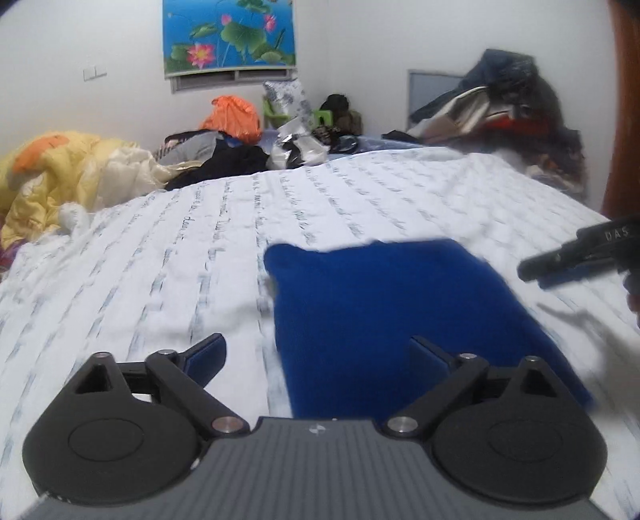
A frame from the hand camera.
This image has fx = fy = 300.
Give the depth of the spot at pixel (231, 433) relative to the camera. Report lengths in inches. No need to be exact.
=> 2 in
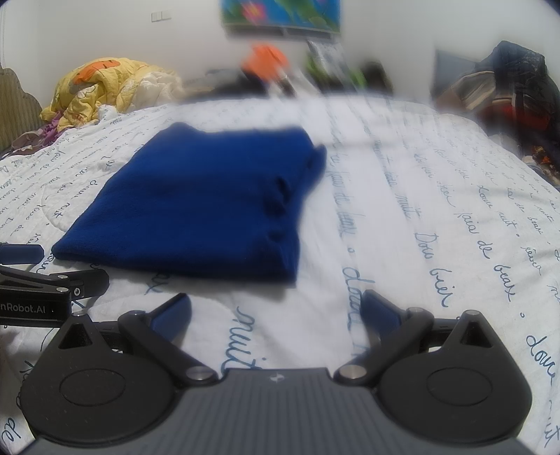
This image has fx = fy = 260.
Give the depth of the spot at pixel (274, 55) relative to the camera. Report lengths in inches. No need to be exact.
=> 54 in
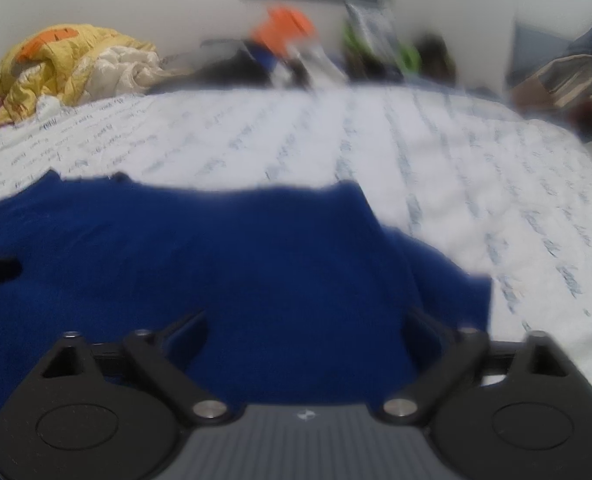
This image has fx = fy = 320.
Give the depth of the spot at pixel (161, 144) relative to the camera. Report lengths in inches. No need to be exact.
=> 15 in
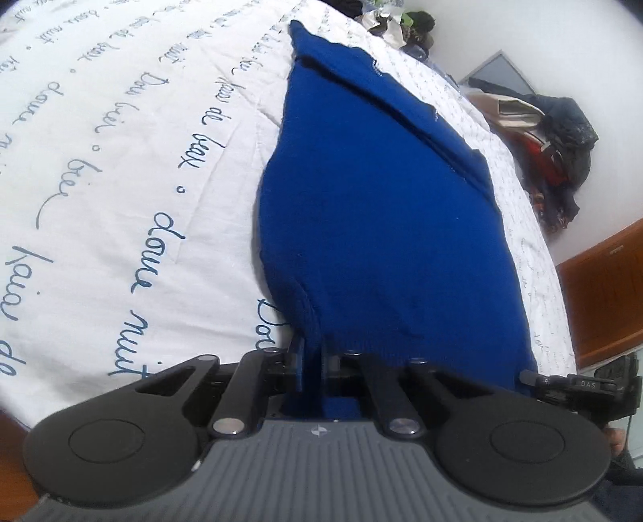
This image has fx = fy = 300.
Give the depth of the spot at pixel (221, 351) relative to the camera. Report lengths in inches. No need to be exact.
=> 5 in
